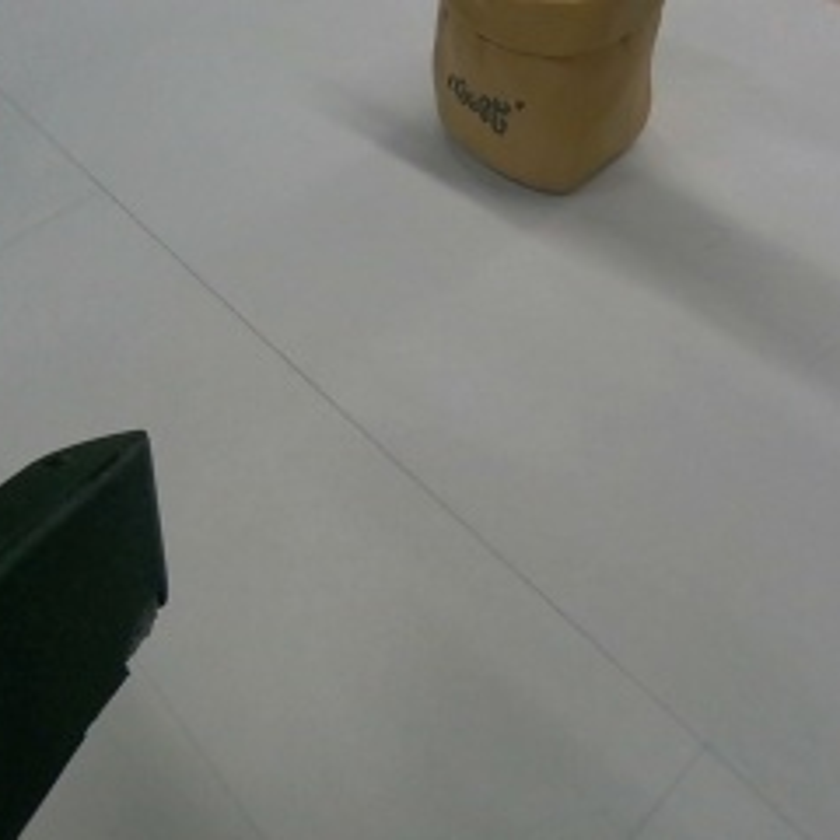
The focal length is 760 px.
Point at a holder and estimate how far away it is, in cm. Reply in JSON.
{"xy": [540, 89], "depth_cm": 25.4}
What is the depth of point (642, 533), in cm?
21.8
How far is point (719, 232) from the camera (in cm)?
27.9
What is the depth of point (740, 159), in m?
0.298
